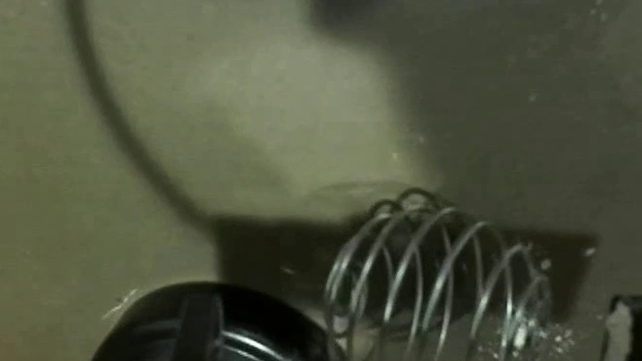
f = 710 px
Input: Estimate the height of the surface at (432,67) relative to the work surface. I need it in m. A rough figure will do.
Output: 0.00 meters
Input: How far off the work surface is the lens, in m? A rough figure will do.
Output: 0.18 meters
